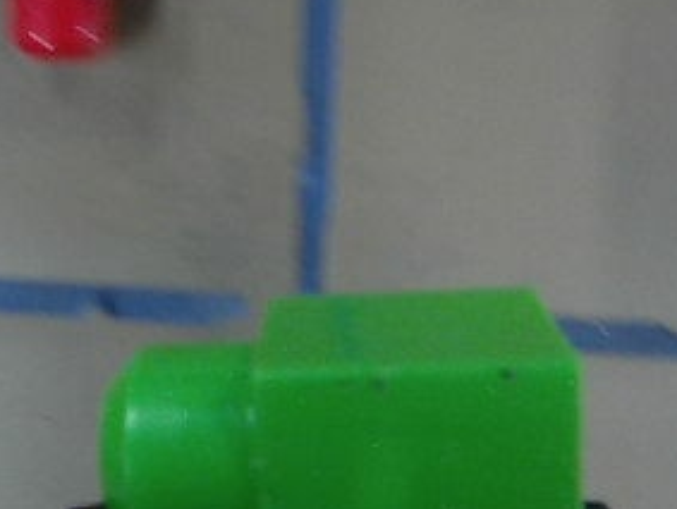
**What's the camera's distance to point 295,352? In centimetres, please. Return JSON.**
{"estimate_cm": 14.3}

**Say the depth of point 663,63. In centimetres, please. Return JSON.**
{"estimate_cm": 33.7}

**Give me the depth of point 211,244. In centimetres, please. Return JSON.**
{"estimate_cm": 33.3}

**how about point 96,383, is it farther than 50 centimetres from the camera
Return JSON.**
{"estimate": false}

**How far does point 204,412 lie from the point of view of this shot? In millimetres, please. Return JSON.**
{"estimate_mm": 143}

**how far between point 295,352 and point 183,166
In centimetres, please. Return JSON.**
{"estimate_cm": 19.5}

